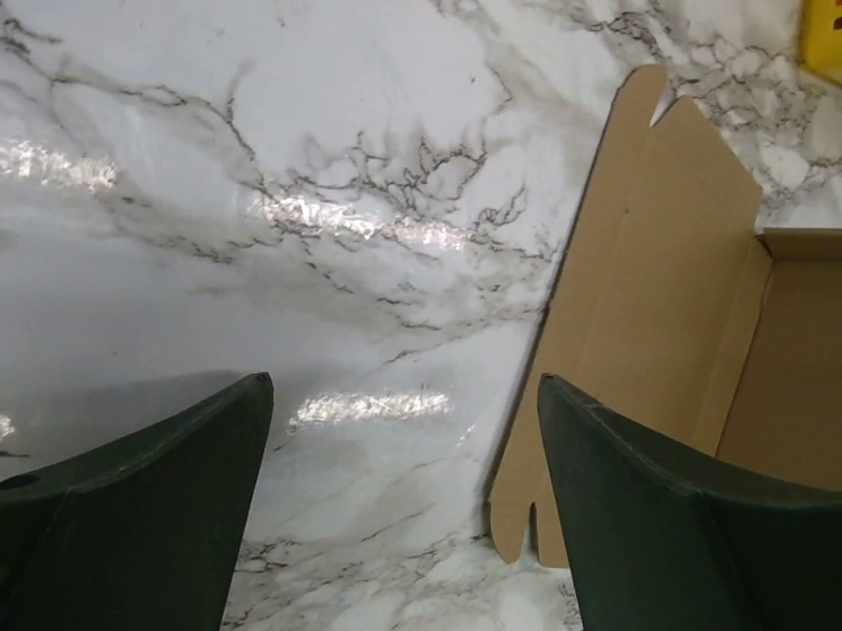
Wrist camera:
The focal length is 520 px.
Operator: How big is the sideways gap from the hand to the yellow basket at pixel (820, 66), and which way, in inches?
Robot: 10.2 to the right
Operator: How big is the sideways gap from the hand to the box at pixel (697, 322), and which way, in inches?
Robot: 6.6 to the right
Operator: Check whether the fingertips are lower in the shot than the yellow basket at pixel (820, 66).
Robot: yes
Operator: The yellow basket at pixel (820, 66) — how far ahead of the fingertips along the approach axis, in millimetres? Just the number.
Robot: 254
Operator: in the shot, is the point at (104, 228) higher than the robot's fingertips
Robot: yes
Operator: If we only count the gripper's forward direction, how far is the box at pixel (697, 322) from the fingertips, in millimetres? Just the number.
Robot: 113
